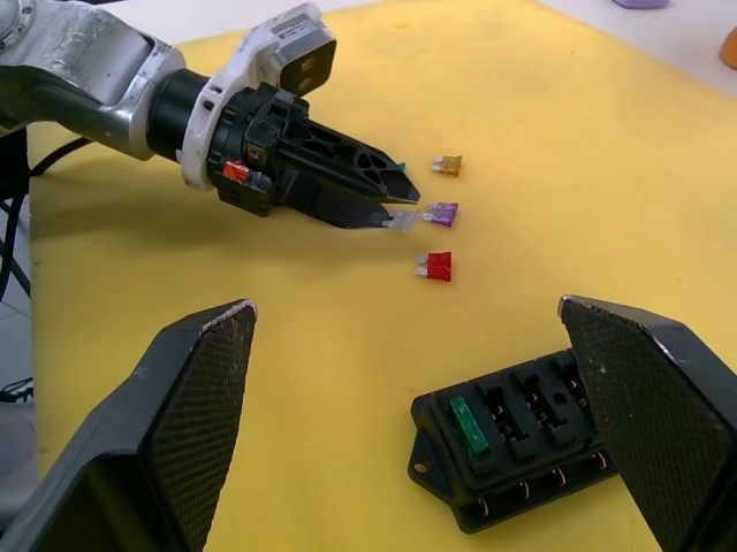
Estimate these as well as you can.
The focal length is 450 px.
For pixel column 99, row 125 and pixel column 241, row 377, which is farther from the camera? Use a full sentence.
From the camera's viewpoint, the farther of pixel column 99, row 125 and pixel column 241, row 377 is pixel column 99, row 125.
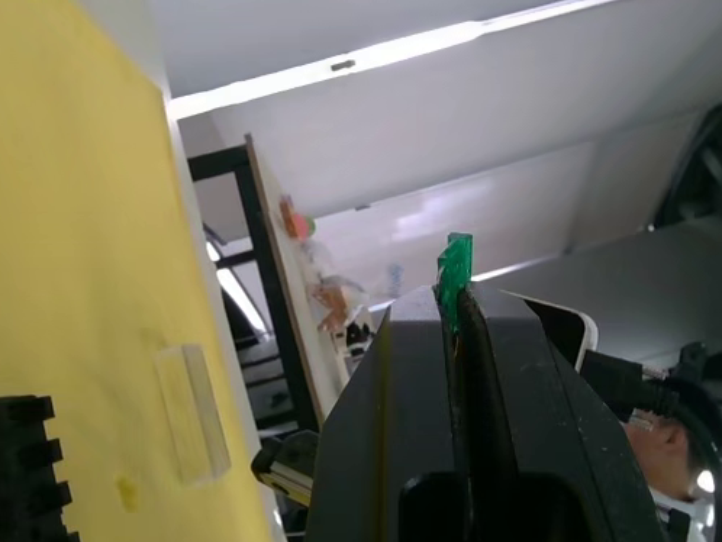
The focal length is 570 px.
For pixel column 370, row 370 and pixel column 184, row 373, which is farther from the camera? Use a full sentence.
From the camera's viewpoint, the farther of pixel column 370, row 370 and pixel column 184, row 373 is pixel column 184, row 373.
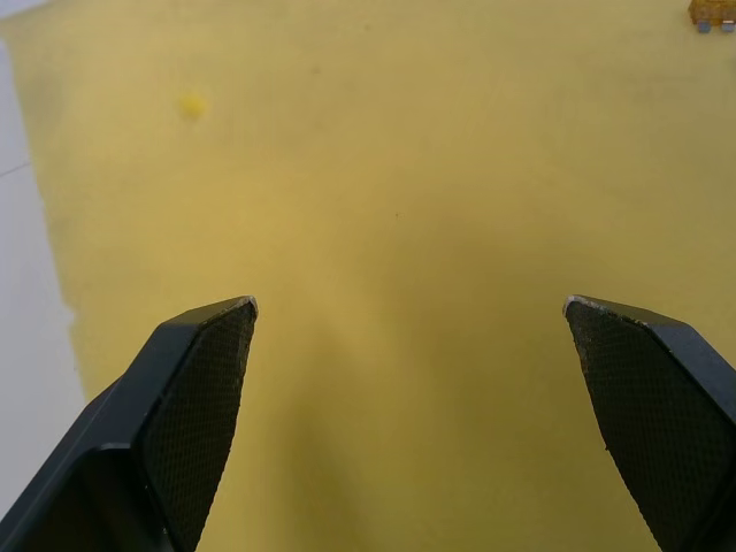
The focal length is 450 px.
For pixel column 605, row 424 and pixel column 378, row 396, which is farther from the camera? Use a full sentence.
From the camera's viewpoint, the farther of pixel column 605, row 424 and pixel column 378, row 396 is pixel column 378, row 396.
